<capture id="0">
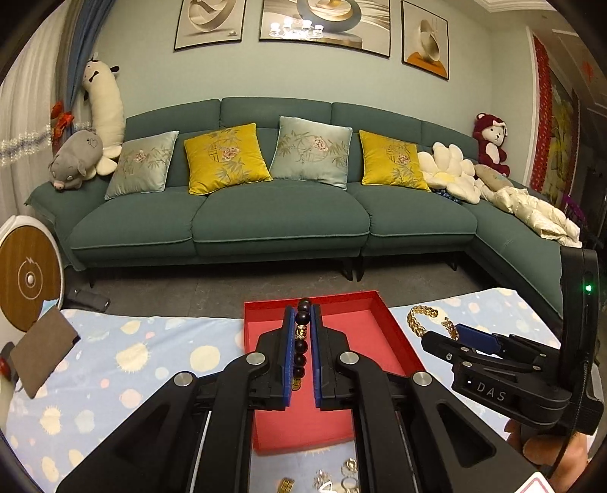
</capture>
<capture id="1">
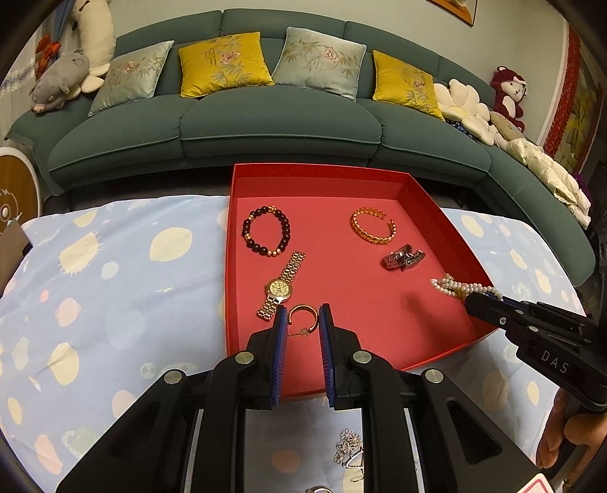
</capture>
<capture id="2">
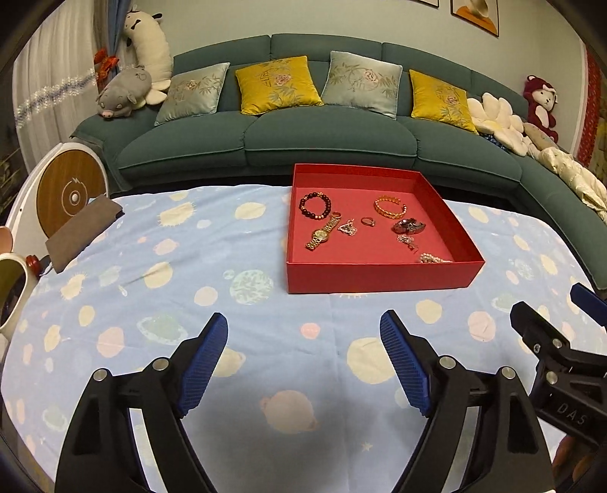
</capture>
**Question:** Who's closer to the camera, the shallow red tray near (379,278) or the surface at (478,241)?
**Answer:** shallow red tray near (379,278)

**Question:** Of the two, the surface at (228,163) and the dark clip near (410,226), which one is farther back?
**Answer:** surface at (228,163)

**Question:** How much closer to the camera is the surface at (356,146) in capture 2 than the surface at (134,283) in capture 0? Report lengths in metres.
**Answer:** 0.176

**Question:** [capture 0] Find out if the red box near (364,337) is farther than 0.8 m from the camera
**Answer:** no

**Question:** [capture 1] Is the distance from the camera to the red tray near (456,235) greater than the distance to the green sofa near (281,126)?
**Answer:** no

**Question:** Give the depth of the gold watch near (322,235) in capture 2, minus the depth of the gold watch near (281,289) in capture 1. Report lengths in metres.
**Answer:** 0.121

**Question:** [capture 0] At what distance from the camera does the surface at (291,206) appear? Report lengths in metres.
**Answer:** 0.927

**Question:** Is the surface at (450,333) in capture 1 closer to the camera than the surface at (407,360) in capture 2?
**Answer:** no

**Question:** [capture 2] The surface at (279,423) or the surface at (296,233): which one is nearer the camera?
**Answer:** surface at (279,423)

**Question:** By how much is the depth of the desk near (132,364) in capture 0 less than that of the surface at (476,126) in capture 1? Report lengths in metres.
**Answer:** 0.634

